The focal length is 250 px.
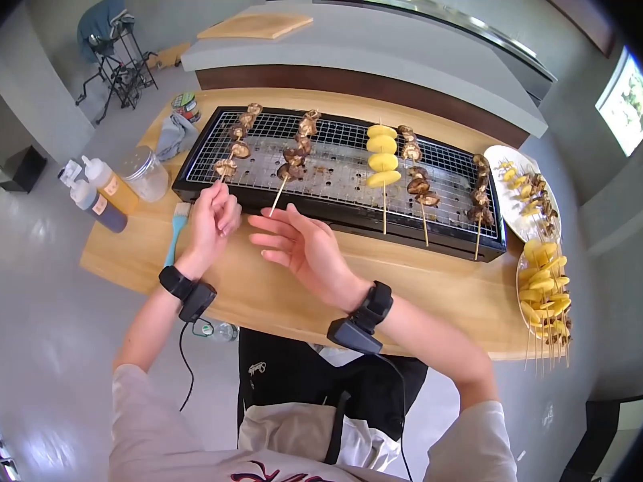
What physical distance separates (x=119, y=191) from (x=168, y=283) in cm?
25.4

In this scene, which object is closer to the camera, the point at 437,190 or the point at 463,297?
the point at 463,297

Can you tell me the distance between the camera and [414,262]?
15.75 inches

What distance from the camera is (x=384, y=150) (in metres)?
0.390

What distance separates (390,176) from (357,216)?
3.22 inches

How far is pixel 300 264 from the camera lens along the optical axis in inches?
13.27

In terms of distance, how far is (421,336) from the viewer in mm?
294

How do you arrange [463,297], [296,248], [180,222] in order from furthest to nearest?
[180,222] > [463,297] > [296,248]

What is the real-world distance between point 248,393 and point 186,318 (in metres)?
0.283

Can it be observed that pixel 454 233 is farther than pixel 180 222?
No

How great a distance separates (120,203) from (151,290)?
216mm

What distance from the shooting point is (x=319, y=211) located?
1.260 feet

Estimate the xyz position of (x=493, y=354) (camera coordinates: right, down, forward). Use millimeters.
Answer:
(301, 189, 317)

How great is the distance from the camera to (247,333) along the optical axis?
53.7 centimetres

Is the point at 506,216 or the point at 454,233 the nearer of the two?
the point at 454,233

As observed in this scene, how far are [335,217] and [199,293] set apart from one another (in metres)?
0.239

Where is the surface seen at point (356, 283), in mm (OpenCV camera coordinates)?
(42, 51, 293)

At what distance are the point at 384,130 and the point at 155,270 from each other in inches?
18.69

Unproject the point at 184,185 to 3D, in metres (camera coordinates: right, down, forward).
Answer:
(-0.243, -0.103, 0.385)

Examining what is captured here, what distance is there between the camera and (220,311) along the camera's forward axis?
0.358m

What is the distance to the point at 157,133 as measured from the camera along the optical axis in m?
0.503

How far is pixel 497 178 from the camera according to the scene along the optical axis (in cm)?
48.6

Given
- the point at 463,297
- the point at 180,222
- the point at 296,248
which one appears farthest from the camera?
the point at 180,222
